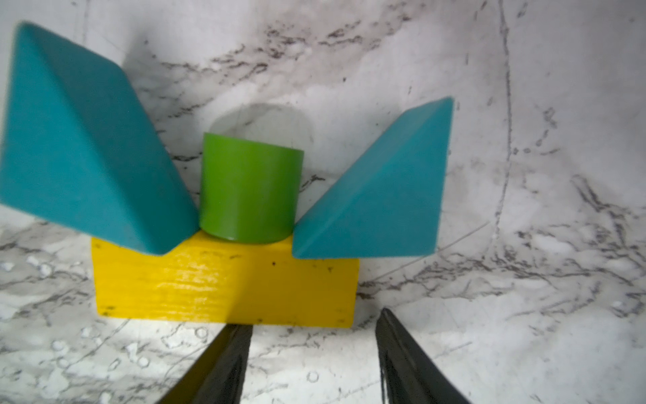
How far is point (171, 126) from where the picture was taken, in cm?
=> 8.2
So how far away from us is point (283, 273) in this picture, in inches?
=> 3.0
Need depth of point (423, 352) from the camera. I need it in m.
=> 0.070
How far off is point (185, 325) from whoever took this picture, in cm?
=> 9.6
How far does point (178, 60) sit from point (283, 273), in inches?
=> 3.1
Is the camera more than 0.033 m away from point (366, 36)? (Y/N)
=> Y
